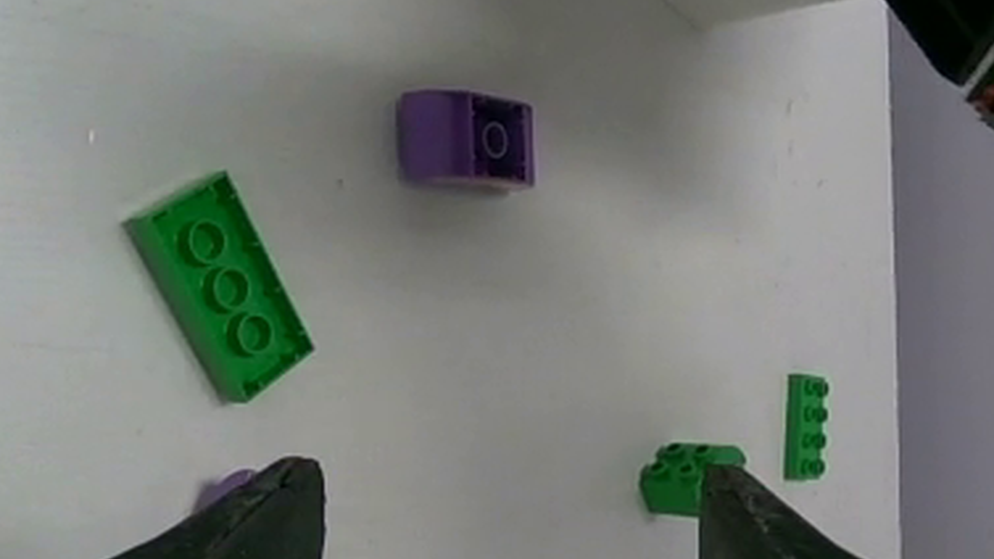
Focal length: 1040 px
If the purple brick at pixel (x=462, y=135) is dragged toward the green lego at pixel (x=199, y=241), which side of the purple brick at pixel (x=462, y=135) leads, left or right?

Left

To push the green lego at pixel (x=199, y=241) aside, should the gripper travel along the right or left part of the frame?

Left

